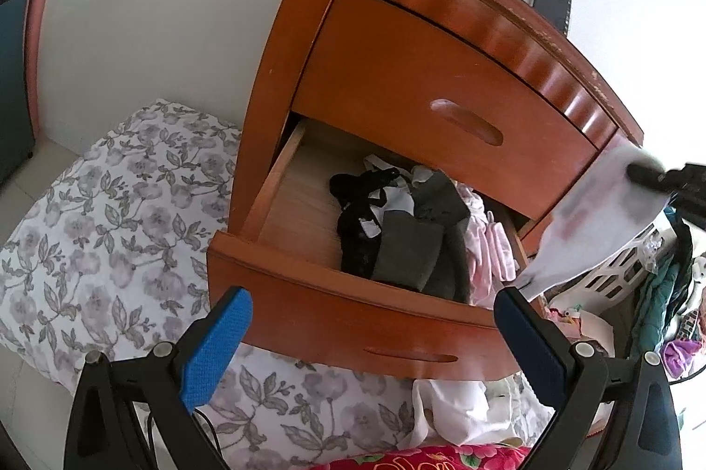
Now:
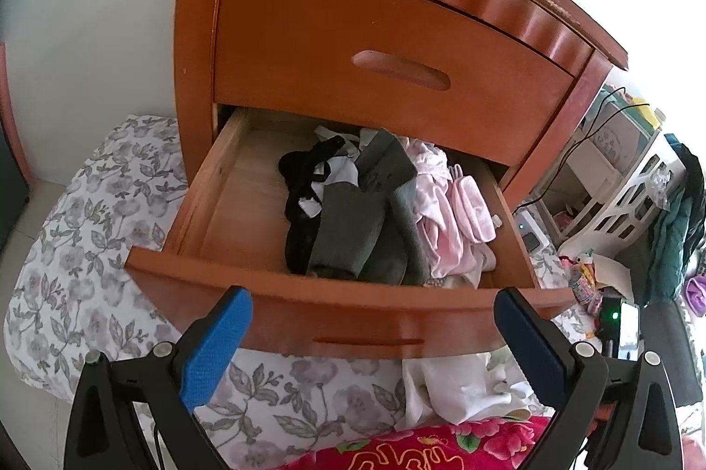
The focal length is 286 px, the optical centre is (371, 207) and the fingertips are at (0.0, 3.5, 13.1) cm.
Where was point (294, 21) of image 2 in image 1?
[389, 56]
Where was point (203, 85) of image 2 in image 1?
[285, 90]
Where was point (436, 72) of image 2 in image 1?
[493, 129]
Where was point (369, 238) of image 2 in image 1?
[429, 263]
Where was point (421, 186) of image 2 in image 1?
[469, 225]
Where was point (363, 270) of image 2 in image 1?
[422, 289]
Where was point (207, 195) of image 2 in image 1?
[271, 197]
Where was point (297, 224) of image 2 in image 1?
[354, 242]
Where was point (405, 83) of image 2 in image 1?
[466, 134]
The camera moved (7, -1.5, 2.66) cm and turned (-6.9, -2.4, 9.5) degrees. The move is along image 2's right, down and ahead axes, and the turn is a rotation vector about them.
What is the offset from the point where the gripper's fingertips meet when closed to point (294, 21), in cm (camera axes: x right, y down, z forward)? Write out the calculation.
Same point in image 1: (389, 56)
Lens distortion: too large to triangulate
Depth ≈ 20.8 cm
Right of the camera ≈ -6.9 cm
Down from the camera ≈ -16.4 cm
From the fingertips = (right, down, depth) − fingertips = (-6.9, -16.4, 20.8) − (0.0, 3.5, 13.1) = (-6.9, -19.9, 7.7) cm
Would closing now pinch that exact spot? no
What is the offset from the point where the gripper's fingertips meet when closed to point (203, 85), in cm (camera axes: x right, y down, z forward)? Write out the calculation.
Same point in image 1: (285, 90)
Lens distortion: too large to triangulate
Depth ≈ 23.6 cm
Right of the camera ≈ -17.2 cm
Down from the camera ≈ -12.4 cm
From the fingertips = (right, down, depth) − fingertips = (-17.2, -12.4, 23.6) − (0.0, 3.5, 13.1) = (-17.2, -15.9, 10.5) cm
Would closing now pinch that exact spot? no
